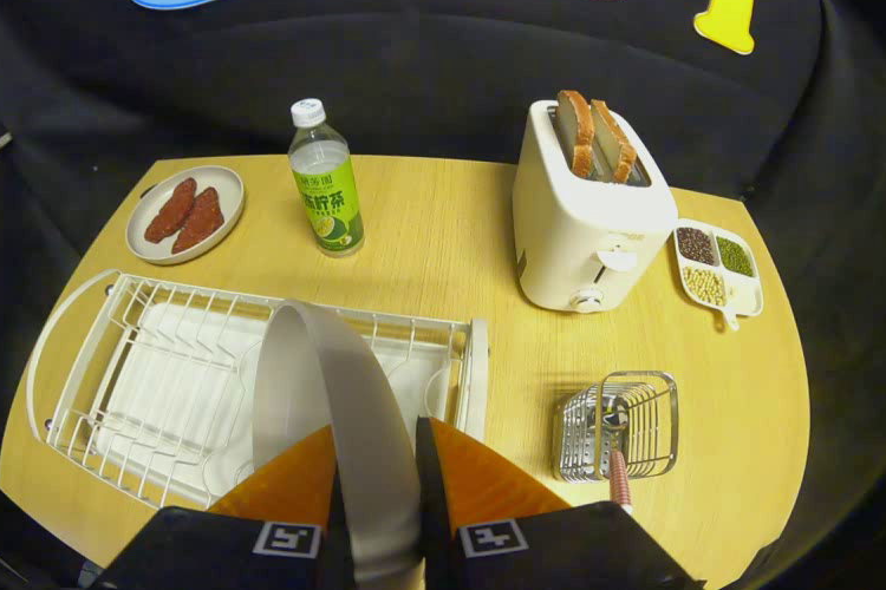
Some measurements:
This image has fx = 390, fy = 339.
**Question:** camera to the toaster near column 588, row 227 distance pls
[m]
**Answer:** 0.280

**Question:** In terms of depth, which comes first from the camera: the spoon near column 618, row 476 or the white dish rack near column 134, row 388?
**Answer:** spoon

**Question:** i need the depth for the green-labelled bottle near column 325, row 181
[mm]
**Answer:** 355

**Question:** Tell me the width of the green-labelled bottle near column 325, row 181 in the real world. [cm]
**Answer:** 5.7

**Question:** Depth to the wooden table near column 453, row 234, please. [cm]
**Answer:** 47.7

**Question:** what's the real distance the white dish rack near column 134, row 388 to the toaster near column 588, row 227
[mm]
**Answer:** 500

